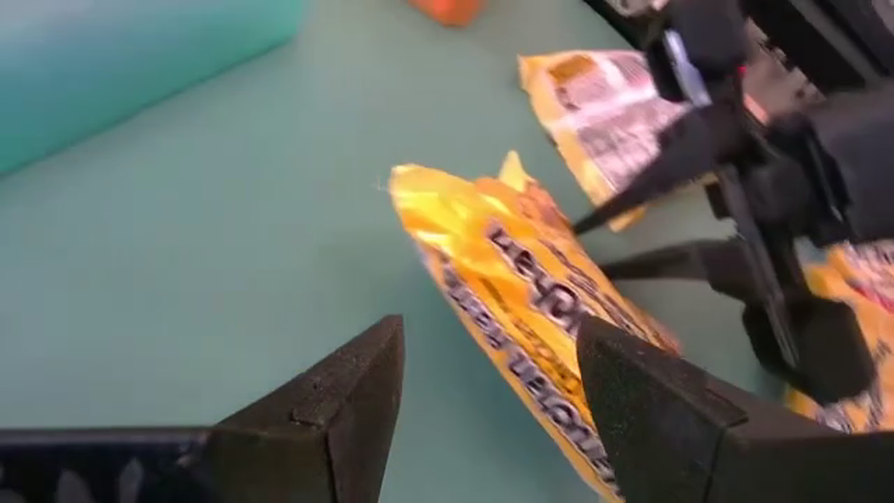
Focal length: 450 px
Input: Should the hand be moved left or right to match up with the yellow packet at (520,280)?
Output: right
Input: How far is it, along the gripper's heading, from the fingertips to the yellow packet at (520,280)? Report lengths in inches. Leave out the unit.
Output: 1.4
